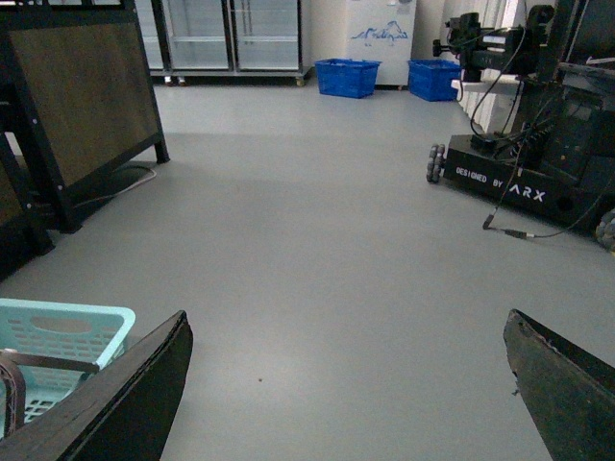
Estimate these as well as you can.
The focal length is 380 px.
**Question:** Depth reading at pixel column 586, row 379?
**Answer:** 0.074 meters

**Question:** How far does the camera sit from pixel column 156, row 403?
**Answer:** 0.082 meters

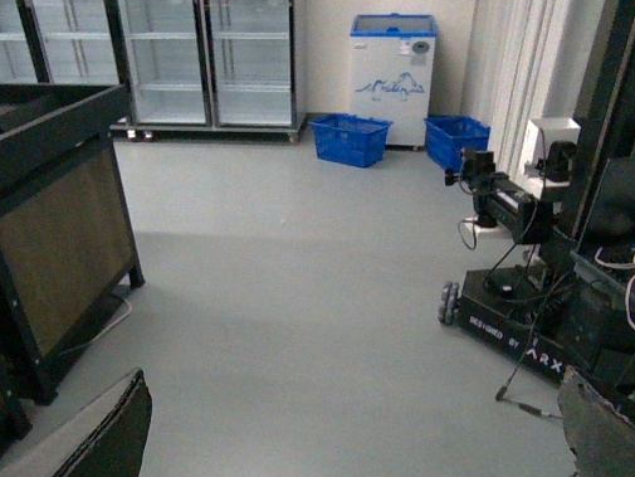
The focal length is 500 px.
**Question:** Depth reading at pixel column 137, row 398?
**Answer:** 0.091 meters

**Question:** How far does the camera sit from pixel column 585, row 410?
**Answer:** 0.090 meters

